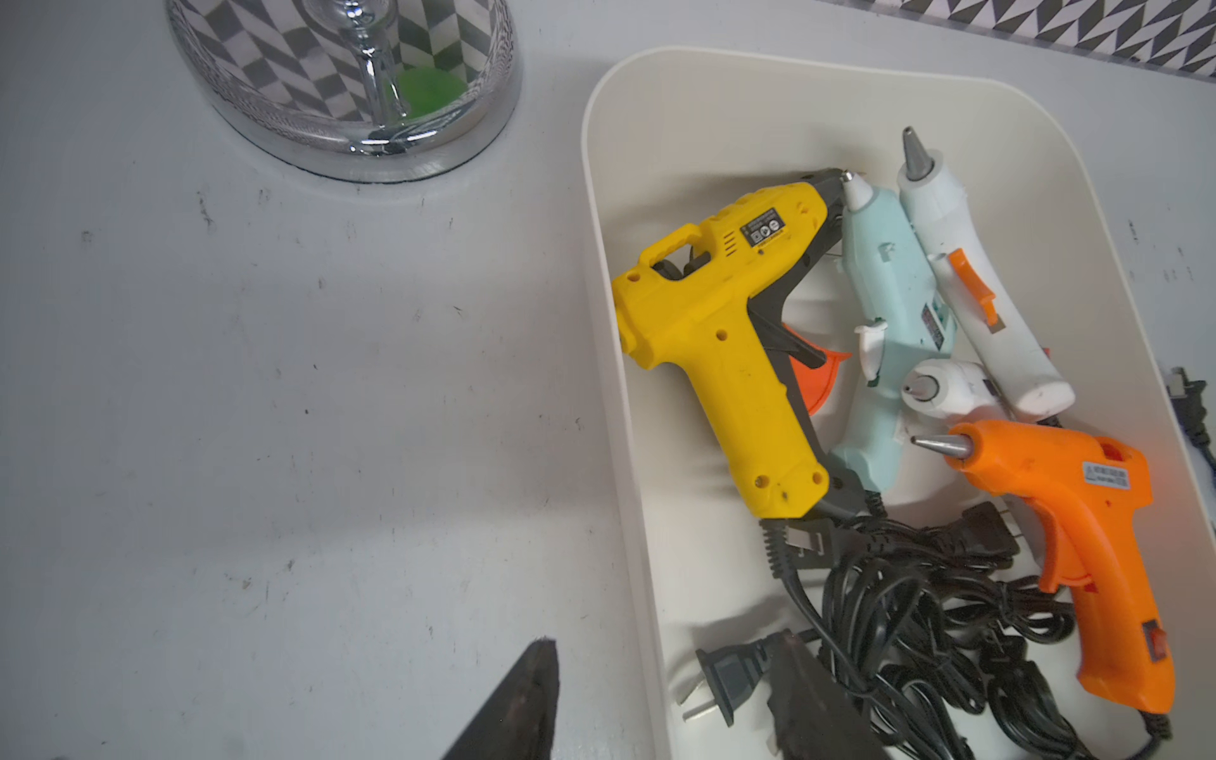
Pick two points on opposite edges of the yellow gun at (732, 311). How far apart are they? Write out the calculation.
Real size ~ 12.3 cm
Edges: (725, 207), (746, 503)
Apparent size = sqrt((746 - 725)**2 + (503 - 207)**2) = 297 px
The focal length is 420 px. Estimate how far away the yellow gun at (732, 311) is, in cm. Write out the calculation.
Distance = focal length * real size / apparent size = 420 * 12.3 / 297 = 17.4 cm
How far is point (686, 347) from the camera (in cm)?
17.9
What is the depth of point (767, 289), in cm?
20.0
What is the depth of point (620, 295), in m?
0.18
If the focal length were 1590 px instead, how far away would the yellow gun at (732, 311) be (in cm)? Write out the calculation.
Distance = focal length * real size / apparent size = 1590 * 12.3 / 297 = 65.8 cm
